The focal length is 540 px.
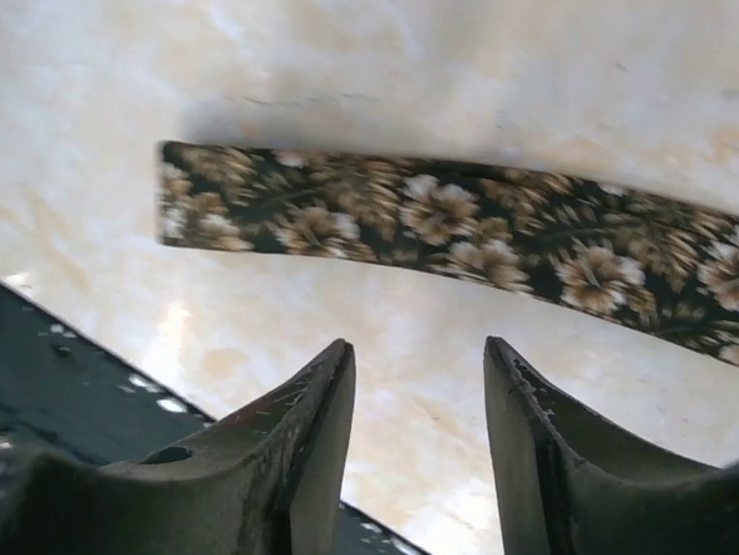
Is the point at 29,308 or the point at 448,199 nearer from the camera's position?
the point at 448,199

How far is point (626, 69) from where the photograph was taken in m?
0.159

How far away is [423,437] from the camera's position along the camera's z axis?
22.6 cm

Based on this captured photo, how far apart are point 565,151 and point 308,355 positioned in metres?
0.130

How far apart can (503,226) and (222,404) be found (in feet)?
0.502

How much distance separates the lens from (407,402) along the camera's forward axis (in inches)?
8.76

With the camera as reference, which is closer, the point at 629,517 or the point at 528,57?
the point at 629,517

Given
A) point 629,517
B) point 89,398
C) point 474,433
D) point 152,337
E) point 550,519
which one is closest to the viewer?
point 629,517

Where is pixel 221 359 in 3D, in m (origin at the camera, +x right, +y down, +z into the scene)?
(-0.063, 0.036, 0.245)

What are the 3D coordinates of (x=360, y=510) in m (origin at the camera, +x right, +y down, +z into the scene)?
(-0.003, 0.106, 0.249)

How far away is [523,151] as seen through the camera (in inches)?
6.96

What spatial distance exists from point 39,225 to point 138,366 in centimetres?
7.4

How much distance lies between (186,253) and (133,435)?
0.102 metres

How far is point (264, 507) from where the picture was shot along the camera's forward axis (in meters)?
0.070

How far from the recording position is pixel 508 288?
18.4 centimetres

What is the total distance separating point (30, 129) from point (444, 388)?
0.653 feet

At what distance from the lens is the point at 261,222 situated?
19.0 cm

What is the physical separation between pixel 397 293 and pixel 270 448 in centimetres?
13.4

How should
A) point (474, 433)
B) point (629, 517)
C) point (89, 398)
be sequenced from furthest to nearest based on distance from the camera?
point (89, 398)
point (474, 433)
point (629, 517)

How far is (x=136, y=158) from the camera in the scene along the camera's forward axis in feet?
0.739

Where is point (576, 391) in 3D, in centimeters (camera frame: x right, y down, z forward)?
(7.9, 4.3, 19.8)

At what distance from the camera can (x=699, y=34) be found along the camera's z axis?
0.490 ft
